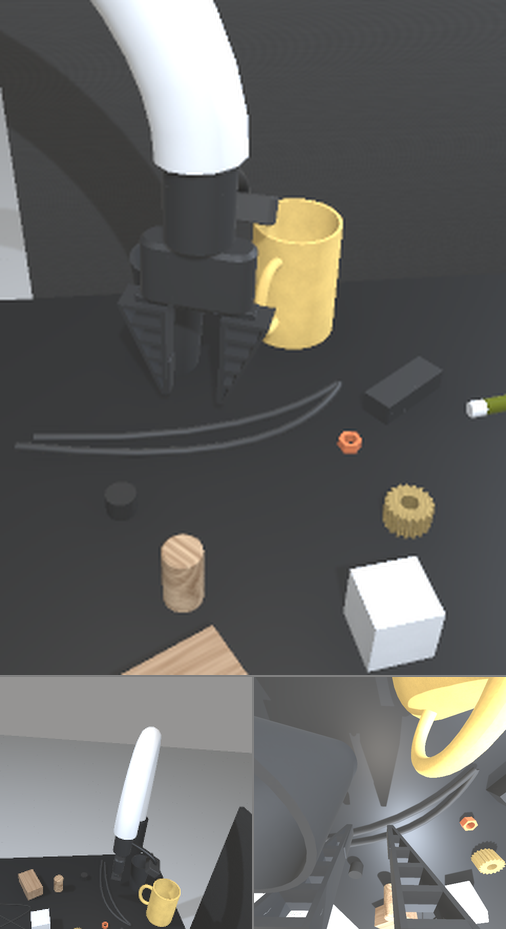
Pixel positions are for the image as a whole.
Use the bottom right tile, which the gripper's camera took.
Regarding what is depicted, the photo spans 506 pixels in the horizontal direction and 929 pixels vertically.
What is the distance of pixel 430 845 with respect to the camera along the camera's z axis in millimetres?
185

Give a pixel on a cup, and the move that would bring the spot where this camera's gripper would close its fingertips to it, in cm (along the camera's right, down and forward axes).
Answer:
(305, 792), offset (-0.8, -3.4, -10.7)

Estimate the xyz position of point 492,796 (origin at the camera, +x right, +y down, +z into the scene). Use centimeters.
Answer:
(13.6, -0.8, 14.4)

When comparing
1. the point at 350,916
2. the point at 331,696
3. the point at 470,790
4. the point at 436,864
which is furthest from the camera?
the point at 350,916

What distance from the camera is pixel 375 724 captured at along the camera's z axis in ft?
0.370

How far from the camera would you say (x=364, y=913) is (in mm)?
305

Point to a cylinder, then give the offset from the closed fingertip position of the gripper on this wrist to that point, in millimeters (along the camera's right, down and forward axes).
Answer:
[388,903], offset (26, 145, 70)

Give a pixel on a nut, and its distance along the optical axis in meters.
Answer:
[470, 825], 0.161 meters

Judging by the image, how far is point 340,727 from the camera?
115mm

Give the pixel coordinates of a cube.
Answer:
(469, 901)

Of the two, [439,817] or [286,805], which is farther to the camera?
[439,817]

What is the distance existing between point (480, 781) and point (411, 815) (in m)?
0.087

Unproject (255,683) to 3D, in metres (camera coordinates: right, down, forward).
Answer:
(-0.106, -0.102, 0.101)

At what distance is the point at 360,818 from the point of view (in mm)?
165

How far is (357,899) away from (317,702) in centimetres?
35.0

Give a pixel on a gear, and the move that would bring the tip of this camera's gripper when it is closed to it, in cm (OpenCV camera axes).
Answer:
(487, 860), offset (16.8, 5.2, 3.5)

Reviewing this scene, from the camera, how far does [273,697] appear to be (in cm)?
10.6

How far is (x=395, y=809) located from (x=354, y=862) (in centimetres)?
12.6

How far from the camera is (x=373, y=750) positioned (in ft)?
0.406

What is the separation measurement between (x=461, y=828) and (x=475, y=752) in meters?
0.167

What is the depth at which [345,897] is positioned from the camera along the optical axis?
0.883ft

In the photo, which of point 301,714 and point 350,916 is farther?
point 350,916
